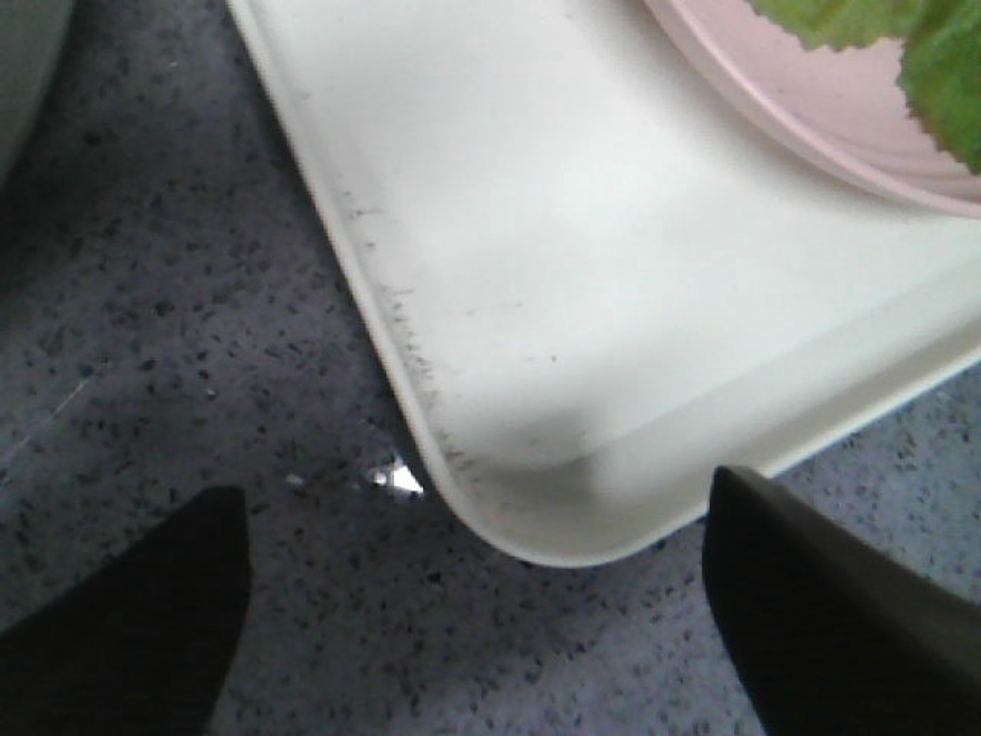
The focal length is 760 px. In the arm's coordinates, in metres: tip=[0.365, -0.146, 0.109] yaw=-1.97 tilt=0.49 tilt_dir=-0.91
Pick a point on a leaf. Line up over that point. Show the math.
Leaf: at (941, 57)
Going straight down, the gripper lands at: (428, 492)
Error right in the picture ≈ 0.123 m
Error up in the picture ≈ 0.102 m
Picture right, in the arm's axes = (cos(yaw), sin(yaw)) = (cos(-1.97), sin(-1.97)) = (-0.389, -0.921)
Picture up, in the arm's axes = (-sin(yaw), cos(yaw)) = (0.921, -0.389)
Move = error right × picture right + error up × picture up = 0.123 × (-0.389, -0.921) + 0.102 × (0.921, -0.389) = (0.046, -0.153) m
New position = tip + move = (0.365, -0.146) + (0.046, -0.153) = (0.411, -0.299) m
Length of the move = √(0.046² + (-0.153)²) = 0.160 m
Lined up before the move (within 0.02 m)? 0.160 ≥ 0.02, so no
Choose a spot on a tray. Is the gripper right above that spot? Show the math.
Tray: at (618, 299)
Going straight down, the gripper lands at: (428, 492)
Error right in the picture ≈ 0.044 m
Error up in the picture ≈ 0.042 m
Picture right, in the arm's axes = (cos(yaw), sin(yaw)) = (cos(-1.97), sin(-1.97)) = (-0.389, -0.921)
Picture up, in the arm's axes = (-sin(yaw), cos(yaw)) = (0.921, -0.389)
Move = error right × picture right + error up × picture up = 0.044 × (-0.389, -0.921) + 0.042 × (0.921, -0.389) = (0.022, -0.057) m
New position = tip + move = (0.365, -0.146) + (0.022, -0.057) = (0.387, -0.203) m
Length of the move = √(0.022² + (-0.057)²) = 0.061 m
Lined up (within 0.02 m)? 0.061 ≥ 0.02, so no
